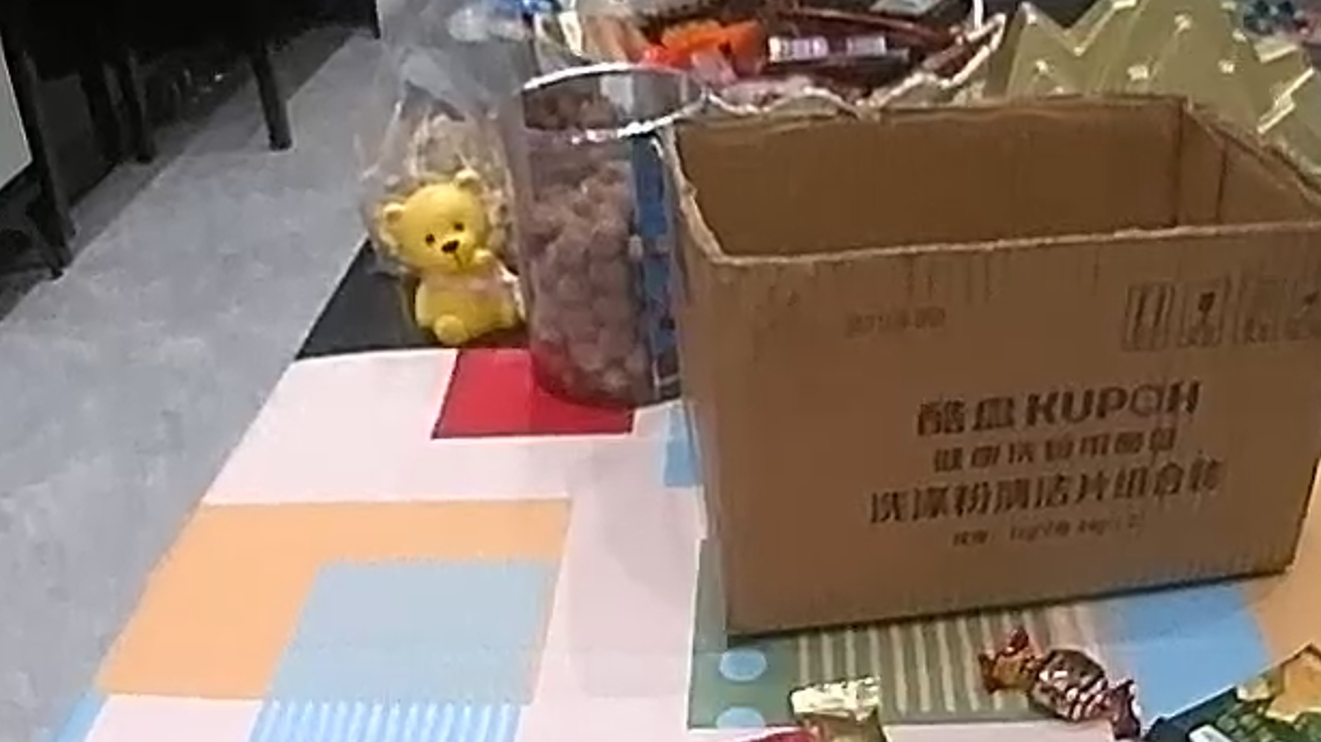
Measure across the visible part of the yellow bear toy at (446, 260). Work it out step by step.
Real span ≈ 8.5 cm
Endpoints: (421, 185), (472, 338)
Span in pixels = √((472 − 421)² + (338 − 185)²) = 161 px
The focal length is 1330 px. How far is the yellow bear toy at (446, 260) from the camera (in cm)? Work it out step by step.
Depth = focal length × real span / span in pixels = 1330 × 8.5 / 161 = 70.2 cm
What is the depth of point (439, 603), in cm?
52.3
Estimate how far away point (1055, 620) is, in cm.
47.6
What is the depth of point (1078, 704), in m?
0.426
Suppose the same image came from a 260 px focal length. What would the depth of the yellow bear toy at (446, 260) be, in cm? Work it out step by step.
Depth = focal length × real span / span in pixels = 260 × 8.5 / 161 = 13.7 cm
